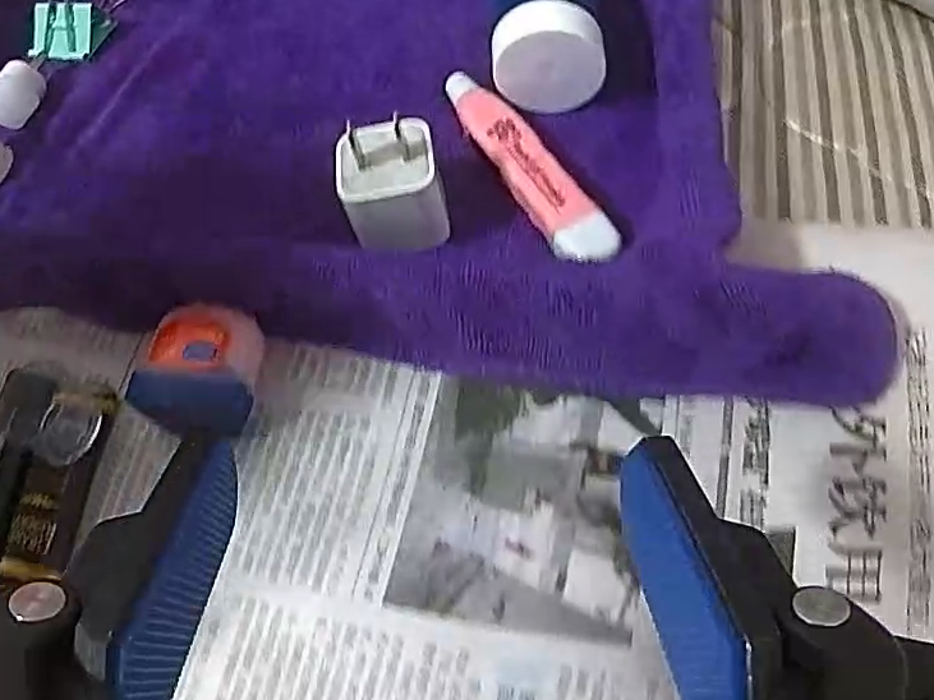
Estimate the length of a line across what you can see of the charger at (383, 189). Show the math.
Real size ~ 2.9 cm
Edge pixels: (338, 200), (441, 177)
Size in pixels = sqrt((441 - 338)**2 + (200 - 177)**2) = 106 px
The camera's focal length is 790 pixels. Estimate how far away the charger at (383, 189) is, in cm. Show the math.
Depth = focal length * real size / size in pixels = 790 * 2.9 / 106 = 21.6 cm
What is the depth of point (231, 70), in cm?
29.7
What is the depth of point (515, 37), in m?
0.23
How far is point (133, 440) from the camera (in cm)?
21.5
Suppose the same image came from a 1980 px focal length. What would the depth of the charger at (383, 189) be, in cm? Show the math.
Depth = focal length * real size / size in pixels = 1980 * 2.9 / 106 = 54.2 cm
